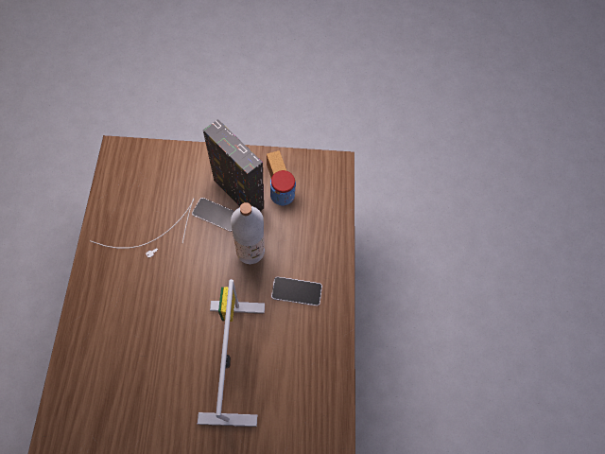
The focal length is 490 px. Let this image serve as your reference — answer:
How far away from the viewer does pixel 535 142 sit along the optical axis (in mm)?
2543

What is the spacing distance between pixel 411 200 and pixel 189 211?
118.5 centimetres

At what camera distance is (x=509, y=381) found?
2.06m

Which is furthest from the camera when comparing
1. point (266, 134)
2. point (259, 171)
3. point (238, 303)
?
point (266, 134)

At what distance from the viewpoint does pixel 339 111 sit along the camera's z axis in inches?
100.35

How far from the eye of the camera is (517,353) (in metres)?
2.10

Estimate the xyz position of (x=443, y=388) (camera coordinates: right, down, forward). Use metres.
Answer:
(0.581, 0.663, 2.030)

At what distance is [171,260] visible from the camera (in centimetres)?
151.7

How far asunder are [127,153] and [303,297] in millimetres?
768

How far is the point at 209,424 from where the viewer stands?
1.33 metres

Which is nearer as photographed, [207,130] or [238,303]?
[207,130]

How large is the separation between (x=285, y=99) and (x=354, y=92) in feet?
1.23

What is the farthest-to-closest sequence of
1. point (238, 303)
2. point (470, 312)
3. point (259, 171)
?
point (470, 312), point (238, 303), point (259, 171)

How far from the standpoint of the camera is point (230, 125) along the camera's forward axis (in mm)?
2475

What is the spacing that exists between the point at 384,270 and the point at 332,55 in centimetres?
124.7

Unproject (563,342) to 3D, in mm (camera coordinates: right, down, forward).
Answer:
(1131, 501, 2135)

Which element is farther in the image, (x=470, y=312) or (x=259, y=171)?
(x=470, y=312)

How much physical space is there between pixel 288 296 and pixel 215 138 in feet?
1.68

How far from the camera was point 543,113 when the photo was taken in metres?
2.62

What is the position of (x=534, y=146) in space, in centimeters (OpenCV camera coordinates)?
(119.2, -41.5, 253.4)

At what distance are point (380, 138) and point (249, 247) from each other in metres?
1.33

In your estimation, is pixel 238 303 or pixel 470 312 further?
pixel 470 312

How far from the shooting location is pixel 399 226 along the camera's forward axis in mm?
2308
